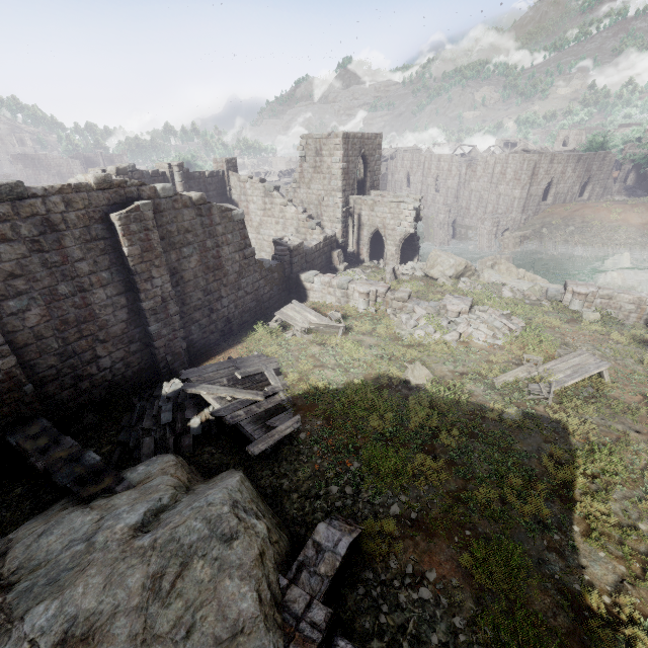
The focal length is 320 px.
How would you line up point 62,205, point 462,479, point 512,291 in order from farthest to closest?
point 512,291 → point 62,205 → point 462,479

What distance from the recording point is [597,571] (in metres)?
6.25

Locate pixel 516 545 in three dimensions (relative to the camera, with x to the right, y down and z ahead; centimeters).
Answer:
(384, 440, 645)

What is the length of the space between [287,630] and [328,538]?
1.55 m

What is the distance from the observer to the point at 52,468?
26.0 feet

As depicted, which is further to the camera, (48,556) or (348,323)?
(348,323)

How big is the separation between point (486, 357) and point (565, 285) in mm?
8914

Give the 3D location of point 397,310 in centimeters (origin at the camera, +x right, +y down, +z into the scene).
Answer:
(393, -73, 1736)

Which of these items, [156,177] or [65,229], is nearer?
[65,229]

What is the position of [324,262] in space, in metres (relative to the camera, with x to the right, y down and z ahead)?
(0.04, -4.39, 23.20)

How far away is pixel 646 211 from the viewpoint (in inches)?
1431

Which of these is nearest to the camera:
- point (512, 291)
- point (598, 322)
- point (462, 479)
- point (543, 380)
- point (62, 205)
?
point (462, 479)

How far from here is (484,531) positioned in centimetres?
707

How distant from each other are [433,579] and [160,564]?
16.4 feet

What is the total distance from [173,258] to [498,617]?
542 inches

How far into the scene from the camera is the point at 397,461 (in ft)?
27.9

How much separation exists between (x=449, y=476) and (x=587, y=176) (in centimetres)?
5408

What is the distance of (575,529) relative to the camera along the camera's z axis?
6965 mm

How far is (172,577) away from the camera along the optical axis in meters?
5.17

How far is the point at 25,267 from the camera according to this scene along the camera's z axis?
884 centimetres

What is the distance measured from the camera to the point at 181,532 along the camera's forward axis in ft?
18.5

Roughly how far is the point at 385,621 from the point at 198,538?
363 cm

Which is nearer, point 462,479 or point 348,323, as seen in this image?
point 462,479
